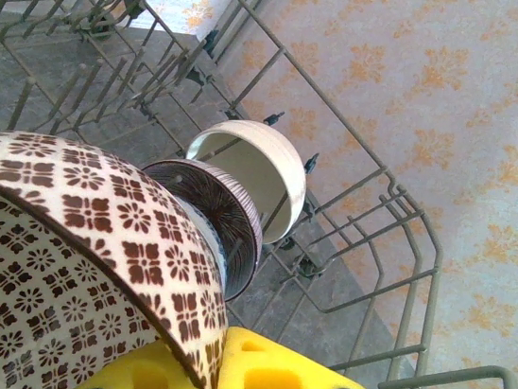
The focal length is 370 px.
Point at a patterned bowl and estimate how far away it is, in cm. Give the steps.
Position in the image: (210, 188)
Opposite edges: (182, 160), (254, 273)
Size in pixels = sqrt((254 - 182)^2 + (273 - 160)^2) = 134 px
Physical size: about 8.9 cm
Depth = focal length * physical size / size in pixels = 370 * 8.9 / 134 = 24.6 cm
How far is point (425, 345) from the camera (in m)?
0.238
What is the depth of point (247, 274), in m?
0.248
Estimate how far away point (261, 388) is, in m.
0.072
